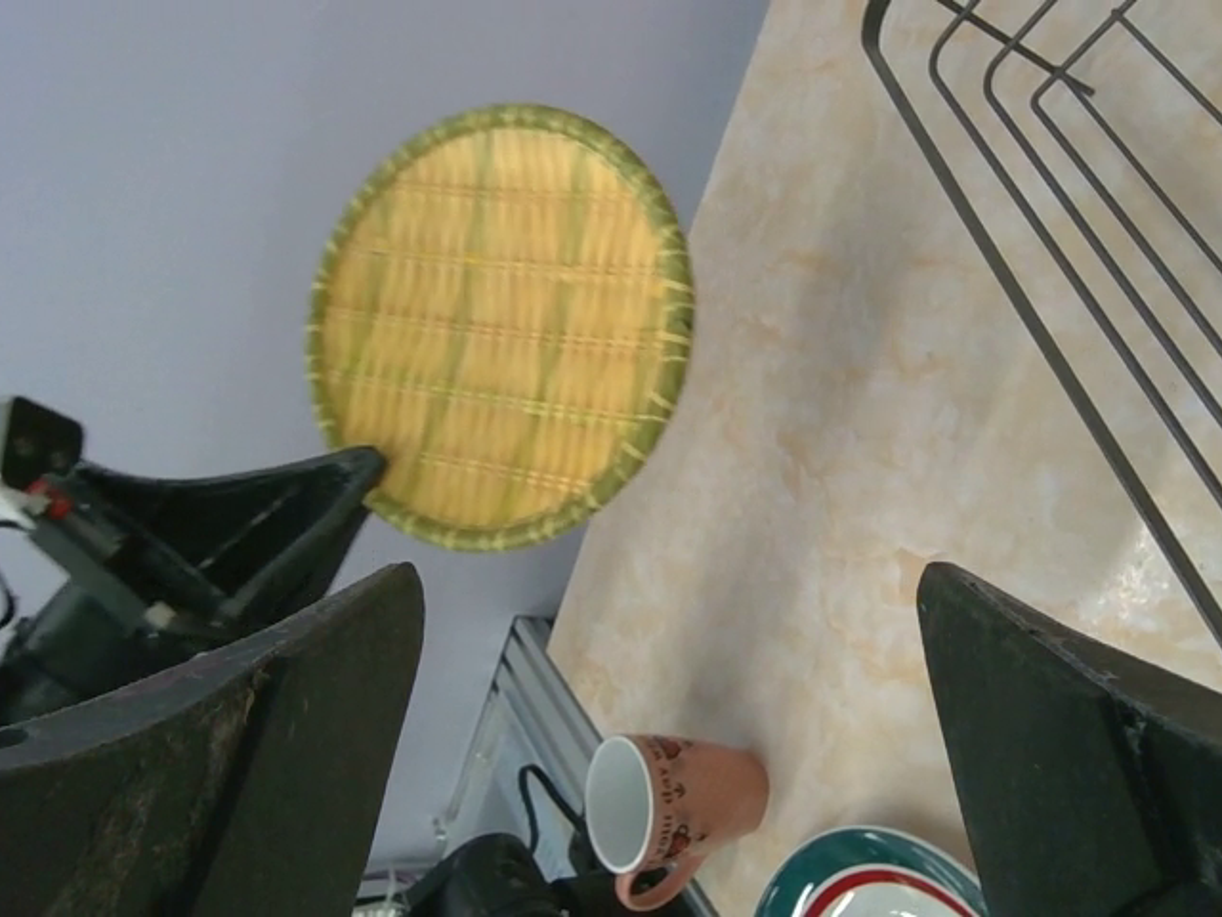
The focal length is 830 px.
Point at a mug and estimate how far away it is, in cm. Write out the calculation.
Pixel: (673, 788)
Edge pixels: (587, 823), (758, 823)
Size in pixels = 758 - 587 = 171 px
Physical size ~ 9.6 cm
Distance = focal length * physical size / size in pixels = 830 * 9.6 / 171 = 46.6 cm
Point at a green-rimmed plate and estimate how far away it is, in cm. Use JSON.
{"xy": [863, 870], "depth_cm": 39.3}
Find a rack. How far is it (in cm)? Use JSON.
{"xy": [1054, 163], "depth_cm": 38.8}
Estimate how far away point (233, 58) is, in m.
0.512
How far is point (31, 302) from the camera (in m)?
0.508
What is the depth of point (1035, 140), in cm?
39.9
